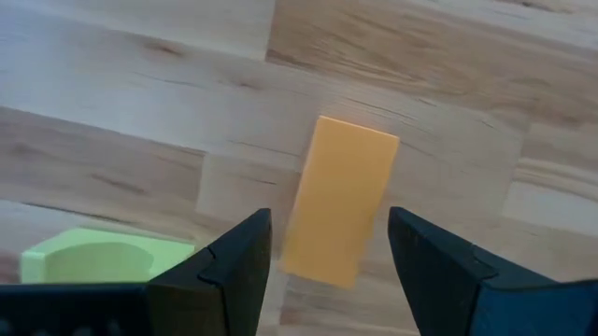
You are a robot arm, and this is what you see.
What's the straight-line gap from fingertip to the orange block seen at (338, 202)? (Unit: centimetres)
1.0 centimetres

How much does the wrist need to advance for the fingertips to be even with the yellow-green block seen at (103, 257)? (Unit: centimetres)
1.5 centimetres

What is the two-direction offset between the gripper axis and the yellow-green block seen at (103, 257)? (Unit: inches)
4.0 inches left, 1.1 inches down

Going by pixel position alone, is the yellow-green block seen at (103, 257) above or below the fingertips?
below

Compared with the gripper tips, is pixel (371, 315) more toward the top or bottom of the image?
bottom

